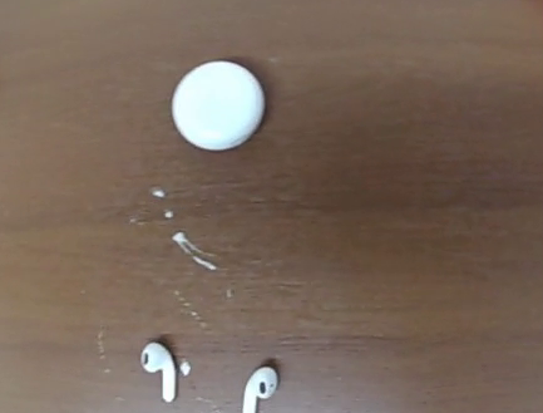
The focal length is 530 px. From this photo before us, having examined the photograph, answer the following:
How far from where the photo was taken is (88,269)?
11.55 inches

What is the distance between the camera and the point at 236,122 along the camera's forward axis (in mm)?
274

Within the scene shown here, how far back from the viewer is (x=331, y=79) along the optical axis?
288 millimetres

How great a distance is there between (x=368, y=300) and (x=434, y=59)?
138 mm

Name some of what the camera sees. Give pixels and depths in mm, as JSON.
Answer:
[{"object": "central case", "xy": [218, 107], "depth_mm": 276}, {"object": "bench", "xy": [482, 215], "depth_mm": 258}]

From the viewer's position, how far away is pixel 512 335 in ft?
0.793

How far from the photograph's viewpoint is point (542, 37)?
0.270m

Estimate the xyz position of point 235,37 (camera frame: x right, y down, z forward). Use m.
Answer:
(-0.022, -0.101, 0.305)

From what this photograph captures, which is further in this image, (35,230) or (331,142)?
(35,230)

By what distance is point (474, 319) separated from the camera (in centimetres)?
24.8

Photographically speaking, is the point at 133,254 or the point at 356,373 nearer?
the point at 356,373

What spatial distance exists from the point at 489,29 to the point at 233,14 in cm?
15.5

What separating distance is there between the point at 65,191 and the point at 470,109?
24.1cm

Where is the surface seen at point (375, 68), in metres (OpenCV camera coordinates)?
(0.058, -0.077, 0.285)

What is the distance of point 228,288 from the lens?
275 mm

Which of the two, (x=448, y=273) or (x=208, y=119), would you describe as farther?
(x=208, y=119)

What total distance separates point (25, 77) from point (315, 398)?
28.1cm

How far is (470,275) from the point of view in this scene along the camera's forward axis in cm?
25.3
